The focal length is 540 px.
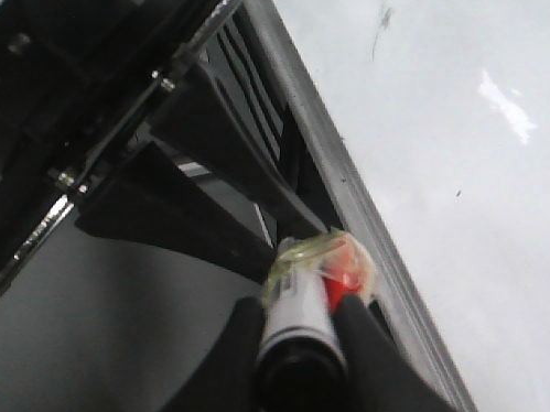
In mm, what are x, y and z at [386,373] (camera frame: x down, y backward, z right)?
(25, -81, 17)

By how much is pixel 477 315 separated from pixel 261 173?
0.113 metres

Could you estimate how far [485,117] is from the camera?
0.233 meters

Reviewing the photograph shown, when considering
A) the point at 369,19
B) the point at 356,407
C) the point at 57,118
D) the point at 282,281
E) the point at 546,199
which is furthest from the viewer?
the point at 369,19

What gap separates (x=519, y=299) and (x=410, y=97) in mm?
110

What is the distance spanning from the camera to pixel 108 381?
967 mm

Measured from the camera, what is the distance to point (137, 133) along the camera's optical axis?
18.8 centimetres

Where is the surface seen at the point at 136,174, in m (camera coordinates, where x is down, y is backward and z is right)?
(-0.010, -0.166, -0.042)

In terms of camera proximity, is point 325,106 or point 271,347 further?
point 325,106

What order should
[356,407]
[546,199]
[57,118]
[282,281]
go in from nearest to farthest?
[356,407], [282,281], [57,118], [546,199]

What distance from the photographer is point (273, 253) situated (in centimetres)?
19.1

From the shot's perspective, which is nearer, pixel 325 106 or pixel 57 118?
pixel 57 118

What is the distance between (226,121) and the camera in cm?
16.1

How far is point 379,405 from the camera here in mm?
73

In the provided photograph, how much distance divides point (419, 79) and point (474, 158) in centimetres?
5.4

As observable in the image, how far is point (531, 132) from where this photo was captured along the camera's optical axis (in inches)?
8.57

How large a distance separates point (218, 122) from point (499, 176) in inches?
5.05

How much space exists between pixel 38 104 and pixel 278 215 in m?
0.077

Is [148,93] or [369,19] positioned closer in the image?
[148,93]

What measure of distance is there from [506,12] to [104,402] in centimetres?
91.9

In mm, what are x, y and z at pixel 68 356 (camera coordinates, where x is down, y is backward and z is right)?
(264, -981, -361)

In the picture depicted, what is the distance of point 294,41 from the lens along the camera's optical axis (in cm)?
33.7

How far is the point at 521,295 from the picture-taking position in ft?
0.681
